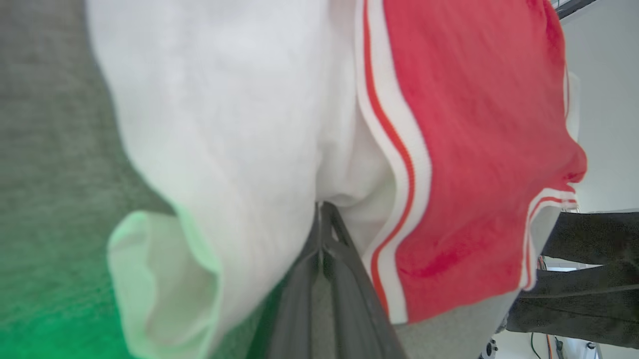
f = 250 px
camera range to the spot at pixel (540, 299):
0.645 m
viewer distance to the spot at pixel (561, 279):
0.632 m
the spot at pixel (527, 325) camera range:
0.657 m
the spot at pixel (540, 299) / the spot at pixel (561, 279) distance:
0.079 m
